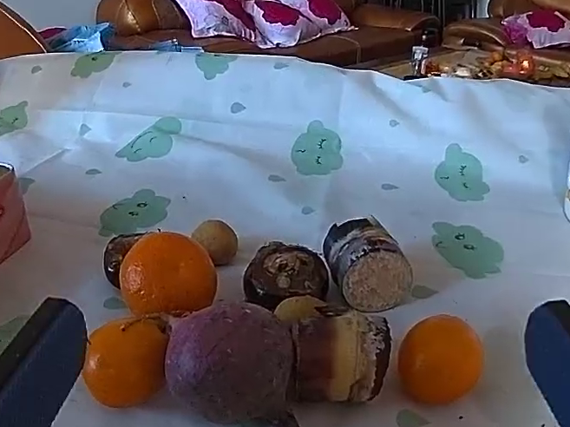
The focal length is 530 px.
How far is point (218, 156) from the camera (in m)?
0.43
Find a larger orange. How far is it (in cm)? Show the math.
Position in the image: (168, 273)
Opposite edges: (119, 274), (217, 272)
Size in pixels = √((217 - 119)² + (274 - 272)²) = 98 px
True size ≈ 4.6 cm
Depth = focal length × true size / size in pixels = 530 × 4.6 / 98 = 24.9 cm
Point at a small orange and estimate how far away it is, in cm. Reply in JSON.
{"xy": [125, 360], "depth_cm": 19.1}
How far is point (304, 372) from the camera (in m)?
0.19
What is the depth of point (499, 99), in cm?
45.1
